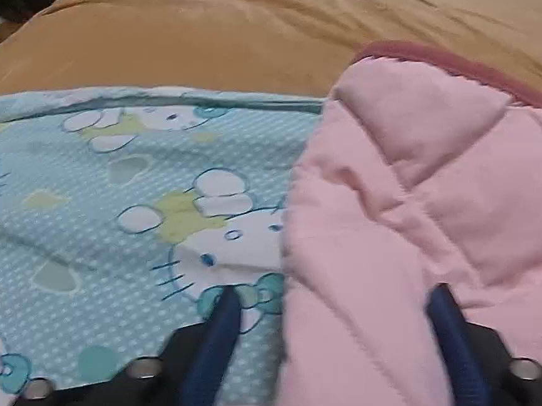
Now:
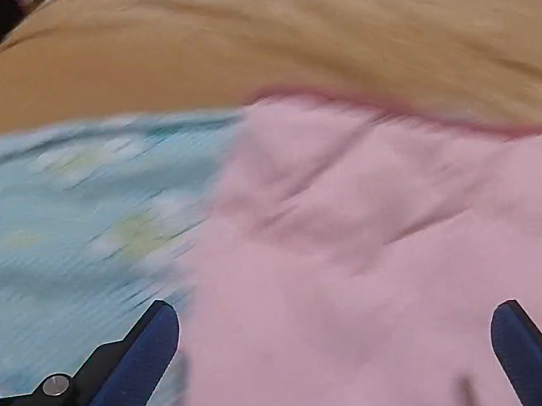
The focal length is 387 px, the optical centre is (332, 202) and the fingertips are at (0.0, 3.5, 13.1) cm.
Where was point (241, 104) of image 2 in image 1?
[306, 90]
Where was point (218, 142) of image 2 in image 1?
[280, 125]
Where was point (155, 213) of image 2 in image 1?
[204, 190]
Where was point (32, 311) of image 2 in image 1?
[48, 277]
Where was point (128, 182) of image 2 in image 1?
[174, 154]
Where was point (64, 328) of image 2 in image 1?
[85, 303]
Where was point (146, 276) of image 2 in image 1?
[189, 257]
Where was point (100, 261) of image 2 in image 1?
[135, 233]
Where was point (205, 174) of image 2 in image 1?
[264, 156]
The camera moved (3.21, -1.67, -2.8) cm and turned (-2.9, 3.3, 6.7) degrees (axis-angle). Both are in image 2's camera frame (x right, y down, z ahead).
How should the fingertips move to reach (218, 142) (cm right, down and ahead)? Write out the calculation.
In image 1: (280, 125)
Lens distortion: small
With the camera's turn undone = (280, 125) rotated by (2.9, -3.3, -6.7) degrees = (246, 112)
Parallax in y = 112 - 142 = -30 px
Pixels from centre = 112 - 202 = -90 px
Depth = (focal length * move down - pixels from centre * move ahead) / parallax = (387 * (-1.67) - (-90) * (-2.8)) / (-30) = (-646.29 - 252) / (-30) = -898.29 / (-30) = 29.9 cm
Right of the camera: about -9.1 cm
Down from the camera: about -4.8 cm
Offset = (right, down, depth) - fingertips = (-9.1, -4.8, 29.9) - (0.0, 3.5, 13.1) = (-9.1, -8.3, 16.8) cm
Would the fingertips close on that exact spot? no
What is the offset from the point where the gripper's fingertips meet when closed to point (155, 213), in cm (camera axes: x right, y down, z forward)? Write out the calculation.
In image 1: (204, 190)
Lens distortion: large, but it has little effect on this depth
With the camera's turn undone = (204, 190) rotated by (2.9, -3.3, -6.7) degrees = (177, 187)
Parallax in y = 187 - 213 = -26 px
Pixels from centre = 187 - 202 = -15 px
Depth = (focal length * move down - pixels from centre * move ahead) / parallax = (387 * (-1.67) - (-15) * (-2.8)) / (-26) = (-646.29 - 42) / (-26) = -688.29 / (-26) = 26.5 cm
Right of the camera: about -13.1 cm
Down from the camera: about 0.8 cm
Offset = (right, down, depth) - fingertips = (-13.1, 0.8, 26.5) - (0.0, 3.5, 13.1) = (-13.1, -2.7, 13.4) cm
Would the fingertips close on that exact spot? no
